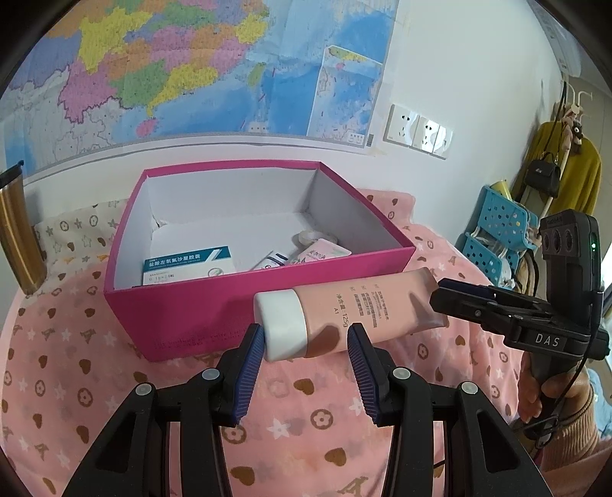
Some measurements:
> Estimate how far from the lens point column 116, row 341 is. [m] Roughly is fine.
That's 0.18 m.
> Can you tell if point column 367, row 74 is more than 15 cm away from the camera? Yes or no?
Yes
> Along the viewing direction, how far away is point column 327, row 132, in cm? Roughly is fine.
38 cm or so.
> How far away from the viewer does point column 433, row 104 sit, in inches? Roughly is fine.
It's roughly 16 in from the lens.
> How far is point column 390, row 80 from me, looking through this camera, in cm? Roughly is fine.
34 cm from the camera.
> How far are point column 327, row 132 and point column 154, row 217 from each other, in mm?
Best guess: 337 mm.
